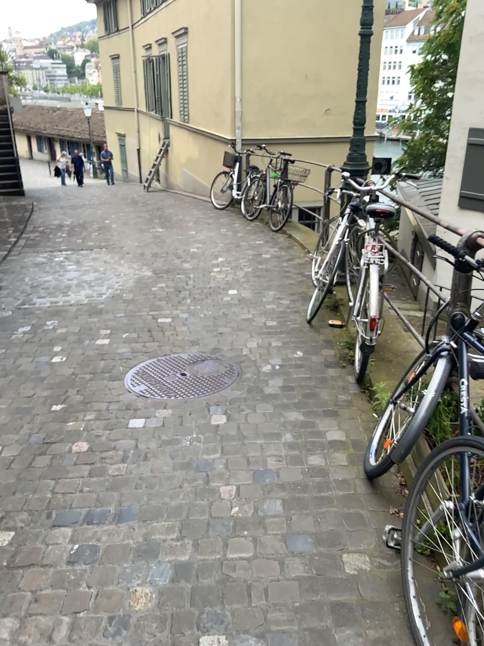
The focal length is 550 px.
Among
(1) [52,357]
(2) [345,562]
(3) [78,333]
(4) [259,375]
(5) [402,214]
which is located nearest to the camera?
(2) [345,562]

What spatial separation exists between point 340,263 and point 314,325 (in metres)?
0.50

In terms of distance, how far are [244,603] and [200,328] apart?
2.60m

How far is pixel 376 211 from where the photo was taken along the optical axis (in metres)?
3.17

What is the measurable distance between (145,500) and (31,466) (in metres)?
0.62

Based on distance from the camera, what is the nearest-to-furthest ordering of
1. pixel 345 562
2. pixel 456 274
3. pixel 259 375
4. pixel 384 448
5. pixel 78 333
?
1. pixel 345 562
2. pixel 456 274
3. pixel 384 448
4. pixel 259 375
5. pixel 78 333

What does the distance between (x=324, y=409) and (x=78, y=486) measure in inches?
51.0

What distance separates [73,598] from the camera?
1800mm

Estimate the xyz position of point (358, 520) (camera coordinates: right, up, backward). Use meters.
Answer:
(0.44, -0.74, -2.11)

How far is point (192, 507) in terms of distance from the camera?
2207 mm

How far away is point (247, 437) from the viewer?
269 centimetres

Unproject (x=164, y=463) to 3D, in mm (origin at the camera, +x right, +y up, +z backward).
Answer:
(-350, -630, -2500)

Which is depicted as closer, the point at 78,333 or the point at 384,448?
the point at 384,448

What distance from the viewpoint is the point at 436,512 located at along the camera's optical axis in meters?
1.89

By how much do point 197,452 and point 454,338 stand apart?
124cm

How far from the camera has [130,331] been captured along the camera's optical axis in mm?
4176

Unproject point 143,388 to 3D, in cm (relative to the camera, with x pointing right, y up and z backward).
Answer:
(-58, -38, -324)

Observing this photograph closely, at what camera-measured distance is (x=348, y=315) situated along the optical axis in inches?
165

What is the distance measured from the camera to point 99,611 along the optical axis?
1.75 meters

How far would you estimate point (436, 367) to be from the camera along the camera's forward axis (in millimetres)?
2130

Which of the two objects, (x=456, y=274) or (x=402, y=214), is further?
(x=402, y=214)

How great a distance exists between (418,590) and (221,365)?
199 cm

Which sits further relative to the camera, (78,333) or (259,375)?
(78,333)
